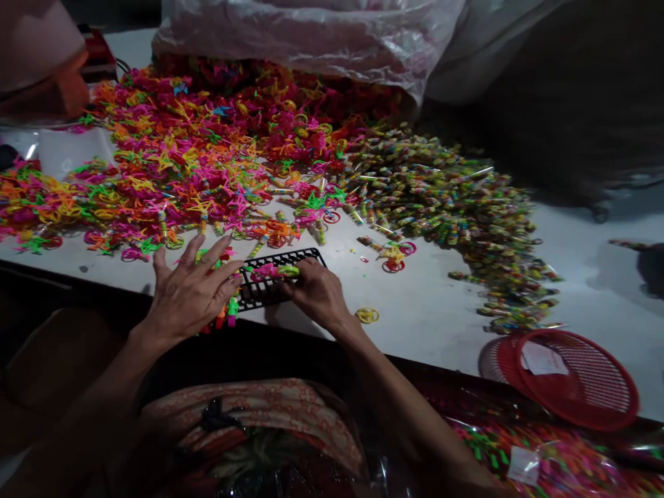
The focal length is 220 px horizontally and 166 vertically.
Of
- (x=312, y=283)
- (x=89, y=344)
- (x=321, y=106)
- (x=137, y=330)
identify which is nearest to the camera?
(x=137, y=330)

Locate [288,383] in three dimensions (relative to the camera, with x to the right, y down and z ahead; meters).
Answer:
(-0.065, 0.272, 0.329)

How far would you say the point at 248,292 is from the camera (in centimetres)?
33.0

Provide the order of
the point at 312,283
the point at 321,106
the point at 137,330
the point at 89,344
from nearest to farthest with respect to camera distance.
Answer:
1. the point at 137,330
2. the point at 312,283
3. the point at 89,344
4. the point at 321,106

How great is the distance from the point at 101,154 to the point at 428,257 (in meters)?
0.713

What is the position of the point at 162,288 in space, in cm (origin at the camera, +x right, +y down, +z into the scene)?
(-18.0, 5.8, 19.5)

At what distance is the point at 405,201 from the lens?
484 mm

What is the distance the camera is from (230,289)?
0.731 ft

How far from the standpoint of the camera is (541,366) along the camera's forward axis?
1.428 ft

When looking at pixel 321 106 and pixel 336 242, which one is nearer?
pixel 336 242

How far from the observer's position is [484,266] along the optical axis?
488mm

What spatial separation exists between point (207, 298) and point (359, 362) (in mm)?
199

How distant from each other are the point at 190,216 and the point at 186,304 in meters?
0.254

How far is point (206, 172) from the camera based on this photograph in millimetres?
345

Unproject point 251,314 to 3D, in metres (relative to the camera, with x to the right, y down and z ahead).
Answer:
(-0.122, 0.138, 0.323)

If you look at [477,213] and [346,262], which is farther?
[477,213]

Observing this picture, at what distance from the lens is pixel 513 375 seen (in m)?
0.391

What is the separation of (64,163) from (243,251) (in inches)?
17.08

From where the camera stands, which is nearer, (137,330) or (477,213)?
(137,330)

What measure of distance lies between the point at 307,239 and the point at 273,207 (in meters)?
0.107

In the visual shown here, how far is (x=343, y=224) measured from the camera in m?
0.451

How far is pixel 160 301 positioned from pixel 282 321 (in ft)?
0.623

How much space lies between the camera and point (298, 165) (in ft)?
1.551
